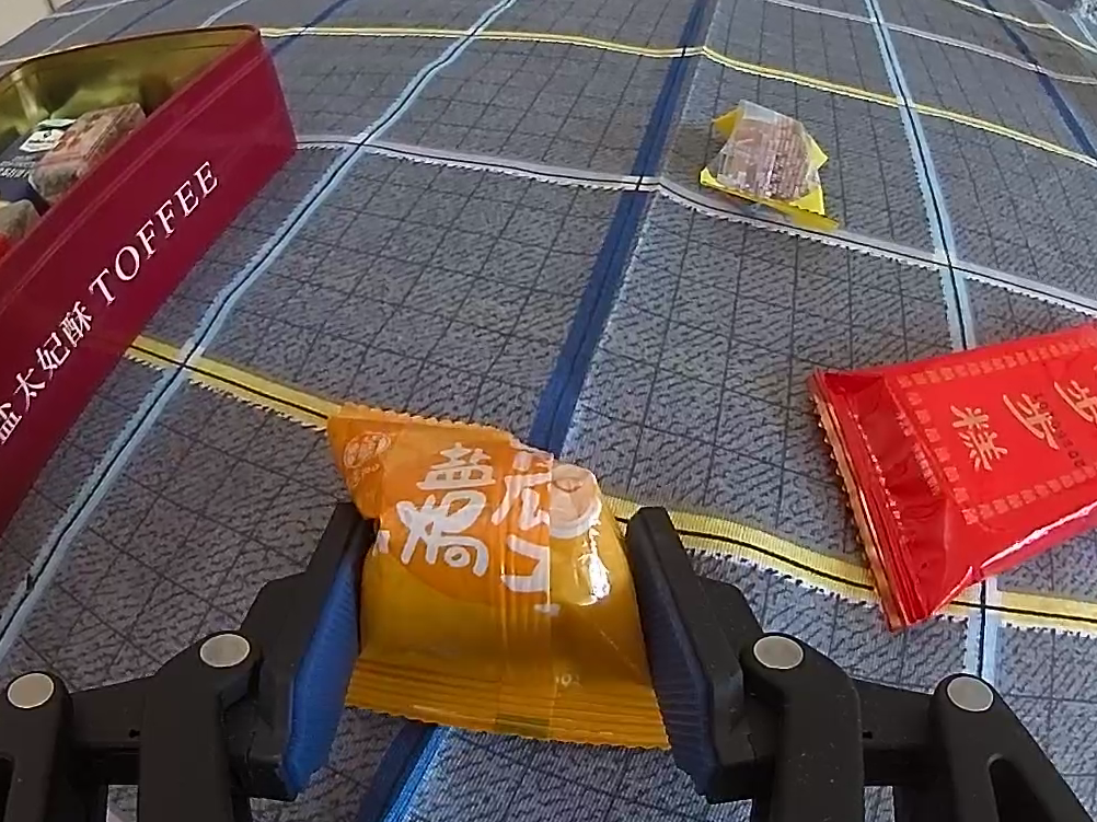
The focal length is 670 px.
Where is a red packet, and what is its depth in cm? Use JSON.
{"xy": [984, 458], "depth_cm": 11.6}
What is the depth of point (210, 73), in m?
0.191
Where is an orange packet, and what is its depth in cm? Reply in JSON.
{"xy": [497, 591], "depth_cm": 9.4}
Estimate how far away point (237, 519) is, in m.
0.140
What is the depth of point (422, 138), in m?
0.240
